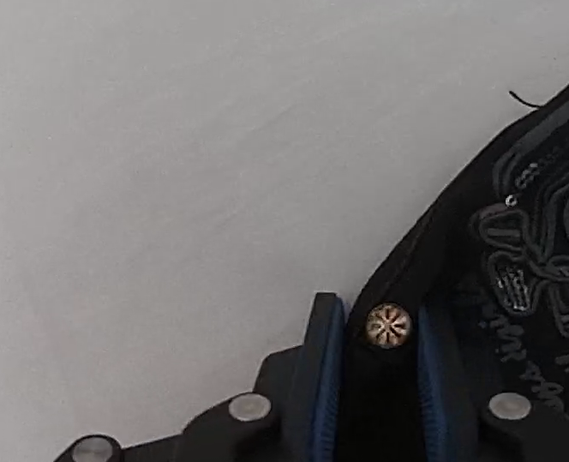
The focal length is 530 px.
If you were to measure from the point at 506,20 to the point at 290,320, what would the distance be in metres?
0.117

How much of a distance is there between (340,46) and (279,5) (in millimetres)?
31

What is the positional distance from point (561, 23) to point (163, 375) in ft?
0.563

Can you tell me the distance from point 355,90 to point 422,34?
0.097 feet

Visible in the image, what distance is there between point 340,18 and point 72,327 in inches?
5.66

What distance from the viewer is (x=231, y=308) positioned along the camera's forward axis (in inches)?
6.23

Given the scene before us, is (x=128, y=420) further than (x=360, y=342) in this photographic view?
Yes

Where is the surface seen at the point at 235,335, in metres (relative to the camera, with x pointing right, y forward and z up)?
(-0.015, 0.156, -0.031)

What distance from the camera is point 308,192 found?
15.9 cm

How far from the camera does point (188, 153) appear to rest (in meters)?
0.175

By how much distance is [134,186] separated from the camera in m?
0.179

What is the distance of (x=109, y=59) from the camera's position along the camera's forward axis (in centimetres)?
19.8

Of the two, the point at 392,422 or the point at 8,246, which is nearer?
the point at 392,422

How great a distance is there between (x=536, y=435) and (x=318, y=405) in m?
0.035

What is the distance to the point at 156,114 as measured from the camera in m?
0.183

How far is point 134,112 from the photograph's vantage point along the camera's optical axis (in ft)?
0.614

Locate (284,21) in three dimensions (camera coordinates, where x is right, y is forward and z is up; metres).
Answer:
(-0.002, 0.176, 0.074)

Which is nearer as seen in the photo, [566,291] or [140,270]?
[566,291]

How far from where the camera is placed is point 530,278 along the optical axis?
0.372ft

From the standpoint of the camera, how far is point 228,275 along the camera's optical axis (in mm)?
161

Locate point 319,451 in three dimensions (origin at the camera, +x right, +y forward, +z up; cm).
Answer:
(0.4, 7.4, -3.3)
